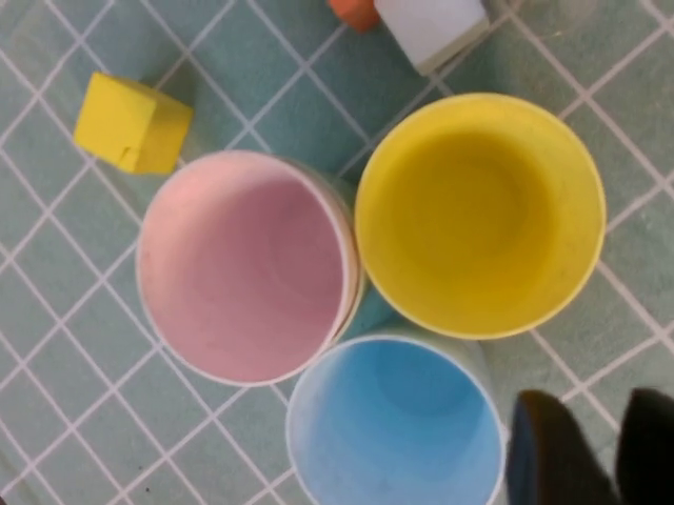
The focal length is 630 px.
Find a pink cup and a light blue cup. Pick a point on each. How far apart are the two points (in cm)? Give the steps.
Pink cup: at (243, 263), depth: about 27.2 cm
Light blue cup: at (396, 427), depth: about 28.4 cm
Offset across the image: about 9.9 cm
Depth offset = 28.4 - 27.2 = 1.2 cm
Total distance = sqrt(offset across the image^2 + depth offset^2) = sqrt(9.9^2 + 1.2^2) = 10.0 cm
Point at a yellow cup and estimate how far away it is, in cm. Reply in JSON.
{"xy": [479, 209], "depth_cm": 28.0}
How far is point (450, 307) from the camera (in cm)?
23.7
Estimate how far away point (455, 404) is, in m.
0.288
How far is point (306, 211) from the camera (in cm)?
29.1
